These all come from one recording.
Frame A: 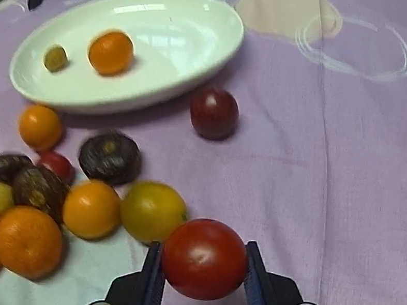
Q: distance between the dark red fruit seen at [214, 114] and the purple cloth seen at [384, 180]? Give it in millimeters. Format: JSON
{"estimate_mm": 139}
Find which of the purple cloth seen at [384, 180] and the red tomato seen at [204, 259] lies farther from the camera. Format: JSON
{"estimate": "purple cloth"}
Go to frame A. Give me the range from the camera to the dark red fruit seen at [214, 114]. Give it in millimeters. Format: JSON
{"estimate_mm": 233}
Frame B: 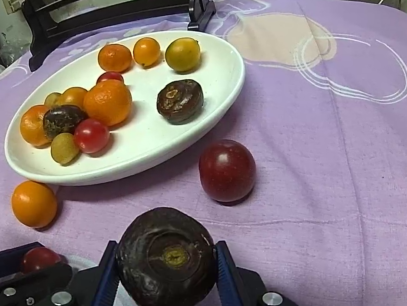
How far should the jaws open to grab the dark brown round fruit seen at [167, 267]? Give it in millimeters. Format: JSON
{"estimate_mm": 42}
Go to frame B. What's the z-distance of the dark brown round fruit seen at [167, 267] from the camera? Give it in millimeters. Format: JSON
{"estimate_mm": 102}
